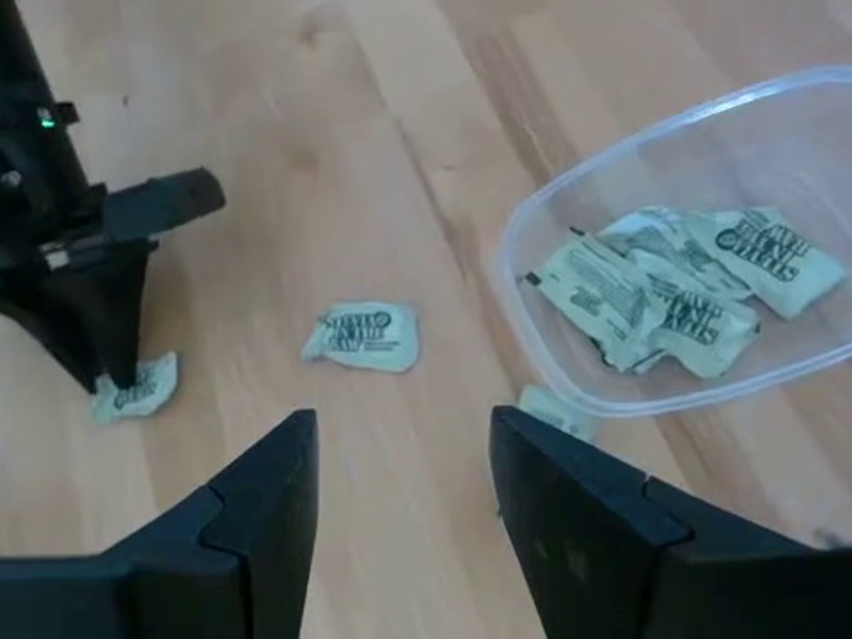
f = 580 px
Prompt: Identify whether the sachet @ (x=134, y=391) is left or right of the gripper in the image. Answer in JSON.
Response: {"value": "left"}

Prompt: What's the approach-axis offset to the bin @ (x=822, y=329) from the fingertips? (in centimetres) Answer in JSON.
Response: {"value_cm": 11.1}

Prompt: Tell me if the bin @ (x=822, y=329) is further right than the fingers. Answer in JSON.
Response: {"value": true}

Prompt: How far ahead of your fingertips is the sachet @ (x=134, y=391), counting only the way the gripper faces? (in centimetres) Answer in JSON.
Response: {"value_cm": 18.7}

